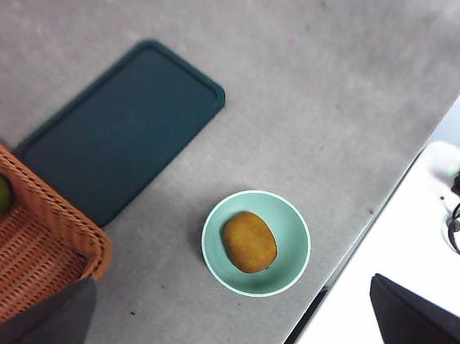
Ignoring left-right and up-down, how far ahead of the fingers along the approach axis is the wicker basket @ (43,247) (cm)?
28.3 centimeters

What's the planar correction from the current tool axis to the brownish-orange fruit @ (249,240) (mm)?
Right by 15 millimeters, then down by 122 millimeters

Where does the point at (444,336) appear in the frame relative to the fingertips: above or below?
Below

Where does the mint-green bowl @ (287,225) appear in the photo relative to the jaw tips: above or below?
Above

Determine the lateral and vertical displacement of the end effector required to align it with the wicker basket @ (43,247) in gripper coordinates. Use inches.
Left by 8.8 inches, then down by 5.4 inches

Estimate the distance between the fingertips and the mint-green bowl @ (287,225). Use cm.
32.2 centimeters

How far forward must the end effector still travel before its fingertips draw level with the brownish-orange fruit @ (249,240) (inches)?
10.6 inches

